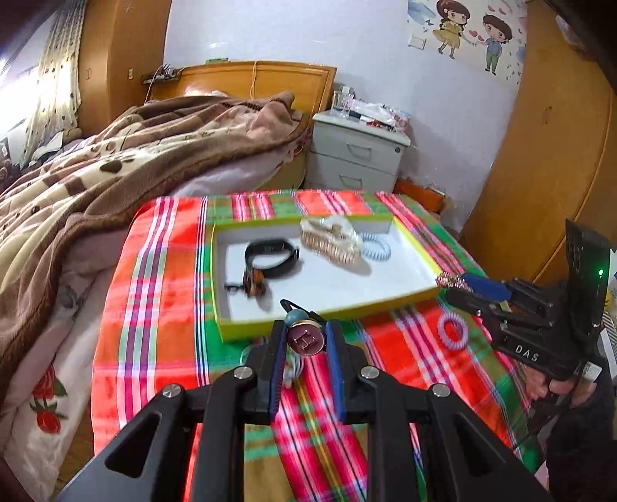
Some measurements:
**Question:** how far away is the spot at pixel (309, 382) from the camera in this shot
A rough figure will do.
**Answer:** Looks like 0.19 m.

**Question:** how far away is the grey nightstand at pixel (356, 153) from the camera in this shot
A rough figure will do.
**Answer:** Looks like 0.87 m.

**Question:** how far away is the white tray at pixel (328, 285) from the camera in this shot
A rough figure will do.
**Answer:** Looks like 0.28 m.

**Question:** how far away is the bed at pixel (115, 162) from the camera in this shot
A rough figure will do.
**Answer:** Looks like 0.52 m.

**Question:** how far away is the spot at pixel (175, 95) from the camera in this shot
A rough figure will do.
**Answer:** Looks like 1.22 m.

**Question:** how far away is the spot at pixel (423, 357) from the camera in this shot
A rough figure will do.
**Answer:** Looks like 0.22 m.

